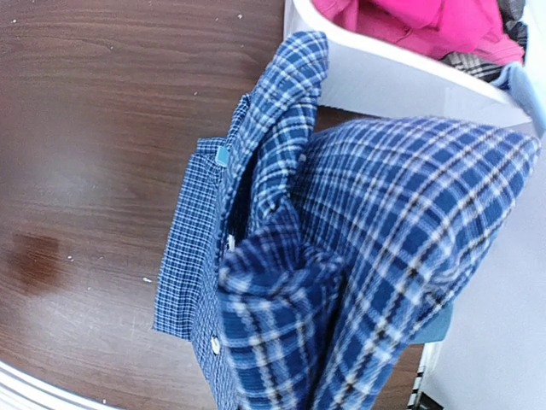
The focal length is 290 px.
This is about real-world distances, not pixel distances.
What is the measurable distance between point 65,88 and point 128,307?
0.966 feet

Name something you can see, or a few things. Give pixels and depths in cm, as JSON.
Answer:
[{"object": "bin", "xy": [384, 76], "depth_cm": 21.4}]

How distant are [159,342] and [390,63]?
35.5 centimetres

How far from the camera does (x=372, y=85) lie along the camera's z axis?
241mm

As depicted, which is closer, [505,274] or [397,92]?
[397,92]

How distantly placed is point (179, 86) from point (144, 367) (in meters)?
0.339

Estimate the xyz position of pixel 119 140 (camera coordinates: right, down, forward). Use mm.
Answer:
(-186, -74, 301)

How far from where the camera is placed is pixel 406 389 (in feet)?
1.072

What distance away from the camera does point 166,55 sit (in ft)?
1.050

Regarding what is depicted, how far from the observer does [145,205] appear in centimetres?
30.0

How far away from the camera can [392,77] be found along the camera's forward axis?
0.696ft

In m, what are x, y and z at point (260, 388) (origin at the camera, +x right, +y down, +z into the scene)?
(-0.004, 0.040, 0.054)

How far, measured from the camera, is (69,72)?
0.972 feet

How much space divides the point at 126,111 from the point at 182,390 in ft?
1.121

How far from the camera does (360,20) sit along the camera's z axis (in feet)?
0.648

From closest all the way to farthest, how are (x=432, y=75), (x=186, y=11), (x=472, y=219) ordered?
(x=472, y=219) → (x=432, y=75) → (x=186, y=11)

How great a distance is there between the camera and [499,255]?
30.6 cm

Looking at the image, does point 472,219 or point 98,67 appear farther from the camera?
point 98,67
